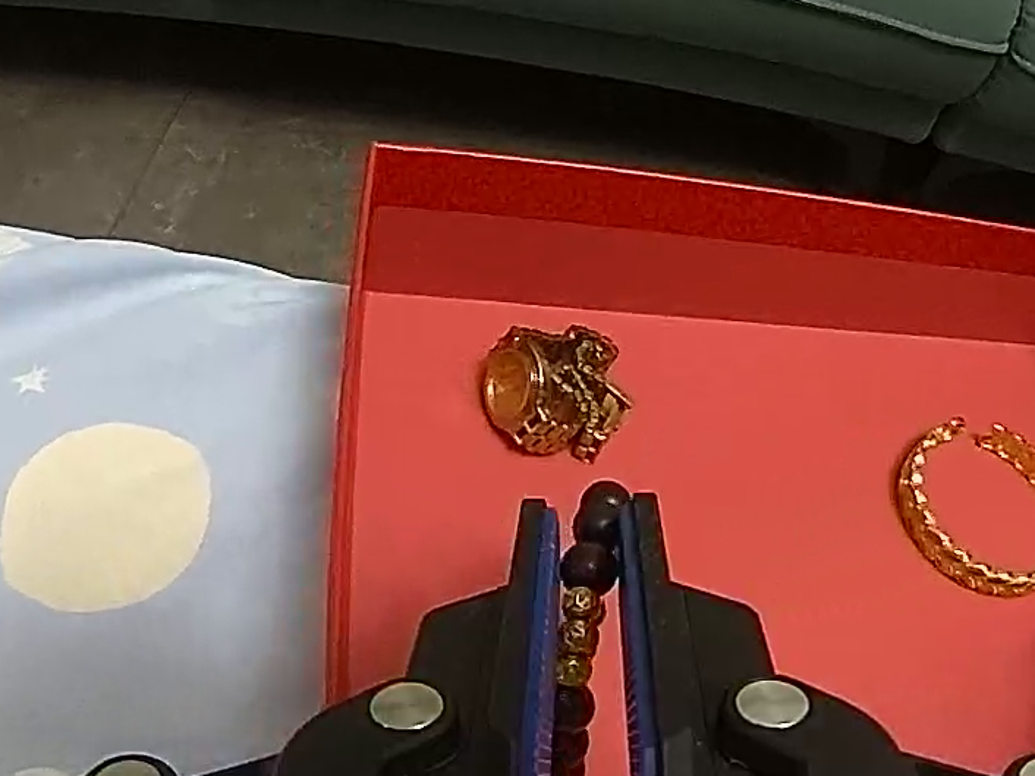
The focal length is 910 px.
Would the gold watch be too wide for fingers opened to 0.02 m? Reply YES or NO.
=> YES.
Up or down: where is the red tray at pixel [739, 231] in the image relative to the gold watch?
=> up
To place the red tray at pixel [739, 231] at the gold watch, which direction across the image would it travel, left or right?
=> left
